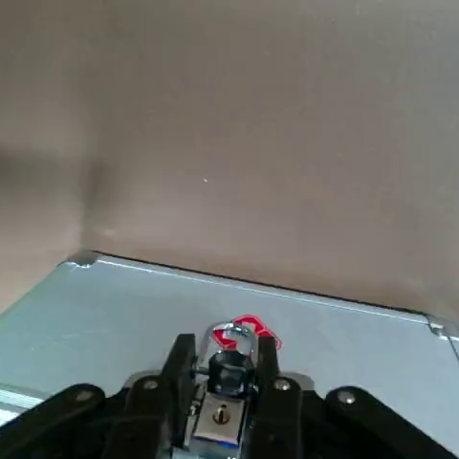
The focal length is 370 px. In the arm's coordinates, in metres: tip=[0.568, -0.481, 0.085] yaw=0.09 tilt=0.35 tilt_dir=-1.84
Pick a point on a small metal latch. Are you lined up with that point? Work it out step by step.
Small metal latch: pixel (219, 421)
Going straight down, the gripper lands at: (227, 355)
Gap right in the image: about 0.003 m
Gap up in the image: about 0.004 m
Image right, in the arm's axes = (cos(yaw), sin(yaw)) = (cos(0.09), sin(0.09)) = (0.996, 0.090)
Image up, in the arm's axes = (-sin(yaw), cos(yaw)) = (-0.090, 0.996)
Move = gap right * image right + gap up * image up = 0.003 * (0.996, 0.090) + 0.004 * (-0.090, 0.996) = (0.003, 0.004) m
Goal = tip + move = (0.568, -0.481) + (0.003, 0.004) = (0.571, -0.477) m
Length of the move = sqrt(0.003^2 + 0.004^2) = 0.005 m
Lined up (within 0.02 m)? 0.005 < 0.02, so yes
